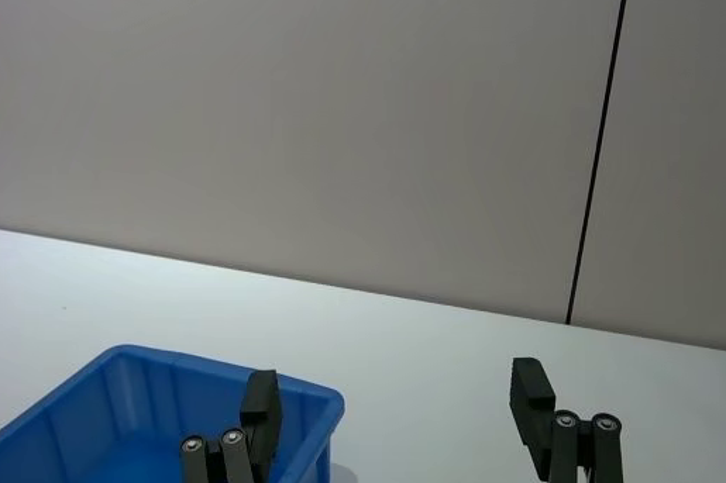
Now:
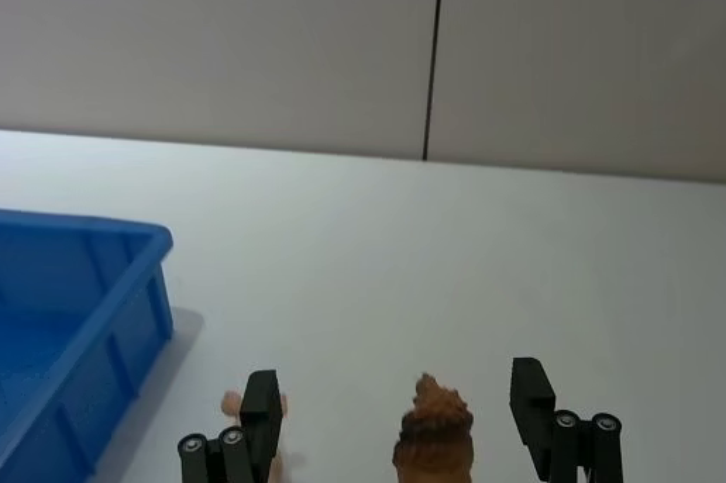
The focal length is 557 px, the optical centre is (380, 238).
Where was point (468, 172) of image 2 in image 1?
[615, 342]
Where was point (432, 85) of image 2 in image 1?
[581, 254]
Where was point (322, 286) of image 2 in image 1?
[470, 457]
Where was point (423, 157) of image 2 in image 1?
[567, 319]
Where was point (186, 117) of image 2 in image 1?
[343, 265]
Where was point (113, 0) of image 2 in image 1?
[297, 165]
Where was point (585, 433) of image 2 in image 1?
on the gripper
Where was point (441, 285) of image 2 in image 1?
hidden
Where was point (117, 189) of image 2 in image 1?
[280, 330]
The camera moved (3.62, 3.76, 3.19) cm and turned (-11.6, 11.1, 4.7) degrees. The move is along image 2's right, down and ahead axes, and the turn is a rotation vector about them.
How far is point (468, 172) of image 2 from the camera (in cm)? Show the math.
Same point in image 1: (615, 342)
Lens distortion: small
Without the rotation = (615, 342) rotated by (11.6, -11.1, -4.7) degrees = (496, 211)
Shift in y = 211 − 172 = 39 px
Pixels from centre = 211 − 238 = -27 px
Depth = (focal length × move down − pixels from centre × move ahead) / shift = (557 × 3.76 − (-27) × 3.19) / 39 = (2094.32 − (-86.13)) / 39 = 2180.45 / 39 = 55.9 cm
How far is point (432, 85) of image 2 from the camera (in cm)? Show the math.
Same point in image 1: (581, 254)
Lens distortion: small
Without the rotation = (581, 254) rotated by (11.6, -11.1, -4.7) degrees = (464, 130)
Shift in y = 130 − 85 = 45 px
Pixels from centre = 130 − 238 = -108 px
Depth = (focal length × move down − pixels from centre × move ahead) / shift = (557 × 3.76 − (-108) × 3.19) / 45 = (2094.32 − (-344.52)) / 45 = 2438.84 / 45 = 54.2 cm
